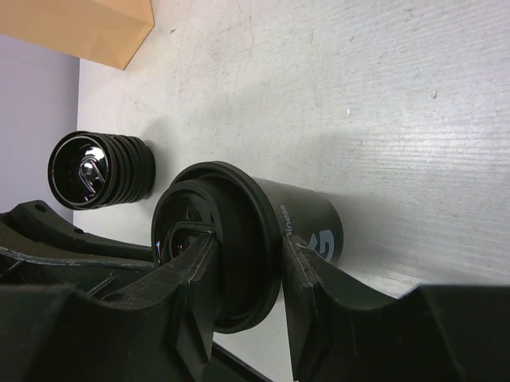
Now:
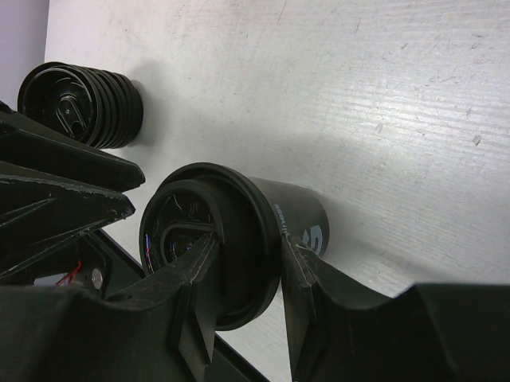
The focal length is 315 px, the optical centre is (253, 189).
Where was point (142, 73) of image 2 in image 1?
[151, 132]
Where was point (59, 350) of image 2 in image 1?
on the gripper
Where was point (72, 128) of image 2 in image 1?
[92, 185]
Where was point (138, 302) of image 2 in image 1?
on the gripper
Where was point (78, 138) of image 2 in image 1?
[99, 193]
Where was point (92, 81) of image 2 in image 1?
[108, 142]
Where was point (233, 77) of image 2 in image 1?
[223, 111]
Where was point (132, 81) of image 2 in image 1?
[144, 141]
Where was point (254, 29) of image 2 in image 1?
[233, 66]
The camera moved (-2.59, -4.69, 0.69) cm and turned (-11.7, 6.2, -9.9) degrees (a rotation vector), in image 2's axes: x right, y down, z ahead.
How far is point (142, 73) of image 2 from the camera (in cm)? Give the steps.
Match in image 1: (151, 132)
Lens distortion: small
With the camera's turn undone = (151, 132) rotated by (11.7, -6.2, 9.9) degrees = (122, 36)
Disparity in y = 36 − 73 = -37 px
Pixels from centre = 36 − 189 = -153 px
Depth = (focal length × move down − pixels from centre × move ahead) / disparity = (315 × (-4.69) − (-153) × 0.69) / (-37) = (-1477.35 − (-105.57)) / (-37) = -1371.78 / (-37) = 37.1 cm
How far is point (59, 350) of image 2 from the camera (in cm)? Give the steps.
Match in image 1: it moves with the camera, so can't triangulate
Depth by eye ≈ 3.3 cm
